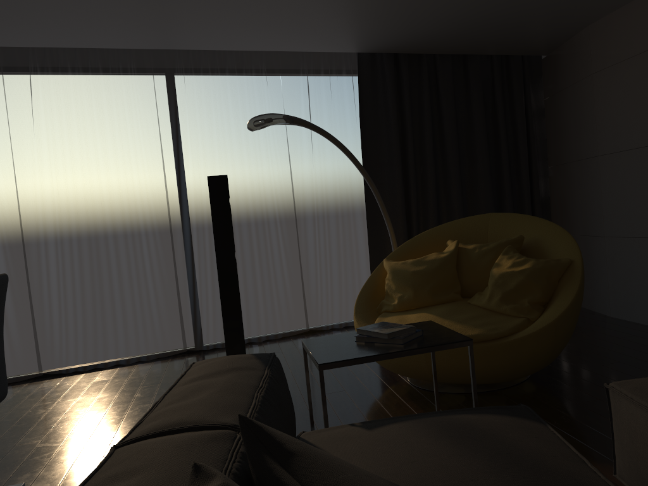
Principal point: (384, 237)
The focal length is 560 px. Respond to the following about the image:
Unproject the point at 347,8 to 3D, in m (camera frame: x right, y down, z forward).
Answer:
(-0.26, -1.58, 3.84)

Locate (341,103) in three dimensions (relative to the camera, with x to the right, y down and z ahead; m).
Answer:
(-0.42, -1.30, 5.40)

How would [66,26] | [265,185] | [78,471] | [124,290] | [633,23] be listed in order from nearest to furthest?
1. [78,471]
2. [66,26]
3. [633,23]
4. [124,290]
5. [265,185]

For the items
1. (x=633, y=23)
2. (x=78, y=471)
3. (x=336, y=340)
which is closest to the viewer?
(x=336, y=340)

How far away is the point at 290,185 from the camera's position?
17.0ft

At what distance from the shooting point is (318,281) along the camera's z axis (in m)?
5.27

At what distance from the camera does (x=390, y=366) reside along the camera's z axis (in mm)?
3351

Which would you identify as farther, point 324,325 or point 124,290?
point 324,325

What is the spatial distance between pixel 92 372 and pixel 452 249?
3.13 meters

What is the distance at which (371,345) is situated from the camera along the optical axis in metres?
2.19

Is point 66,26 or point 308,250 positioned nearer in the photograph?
point 66,26

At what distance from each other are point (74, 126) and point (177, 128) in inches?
30.9

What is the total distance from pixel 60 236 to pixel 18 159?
0.67m

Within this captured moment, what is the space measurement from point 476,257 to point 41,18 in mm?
3165

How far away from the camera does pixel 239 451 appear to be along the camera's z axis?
105 cm

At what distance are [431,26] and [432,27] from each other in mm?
34

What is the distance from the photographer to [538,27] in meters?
4.65

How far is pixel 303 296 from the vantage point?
5.23 meters

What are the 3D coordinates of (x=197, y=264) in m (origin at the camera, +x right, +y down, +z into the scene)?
(-1.65, 0.24, 4.89)

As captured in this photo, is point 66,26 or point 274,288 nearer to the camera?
point 66,26

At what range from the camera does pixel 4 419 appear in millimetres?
3513

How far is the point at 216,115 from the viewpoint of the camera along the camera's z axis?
497 centimetres

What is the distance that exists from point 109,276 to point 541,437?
4.15 metres
